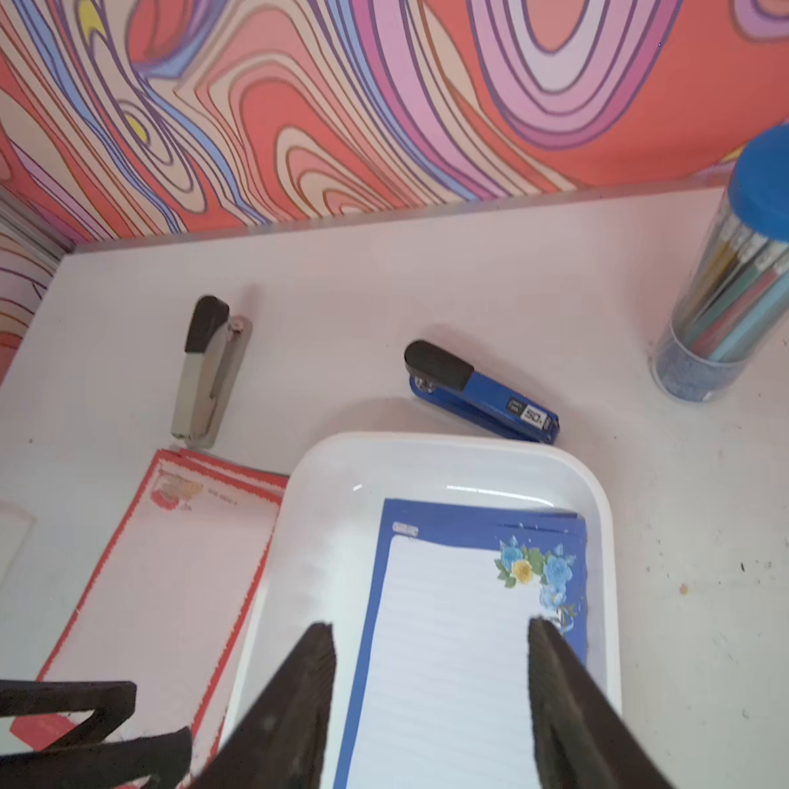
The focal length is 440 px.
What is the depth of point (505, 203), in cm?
54.5
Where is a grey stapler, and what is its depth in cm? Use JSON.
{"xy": [209, 368], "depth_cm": 47.7}
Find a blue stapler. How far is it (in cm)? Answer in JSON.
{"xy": [479, 400], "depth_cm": 39.1}
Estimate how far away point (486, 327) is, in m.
0.47
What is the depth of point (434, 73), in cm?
45.5
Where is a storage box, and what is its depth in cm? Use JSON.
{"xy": [440, 445], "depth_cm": 35.7}
